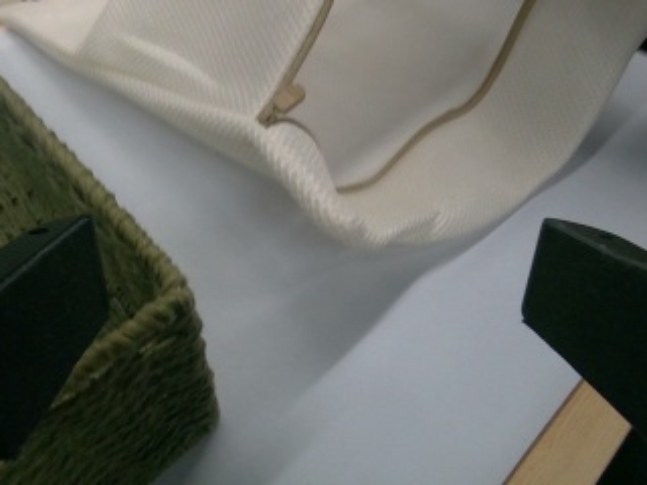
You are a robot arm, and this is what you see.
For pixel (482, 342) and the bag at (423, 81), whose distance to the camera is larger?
bag at (423, 81)
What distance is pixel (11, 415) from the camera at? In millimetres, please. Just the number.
58
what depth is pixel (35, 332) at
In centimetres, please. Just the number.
6.4
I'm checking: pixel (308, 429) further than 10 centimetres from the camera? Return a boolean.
True
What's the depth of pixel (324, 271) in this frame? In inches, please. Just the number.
9.9
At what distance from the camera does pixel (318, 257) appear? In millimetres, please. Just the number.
256
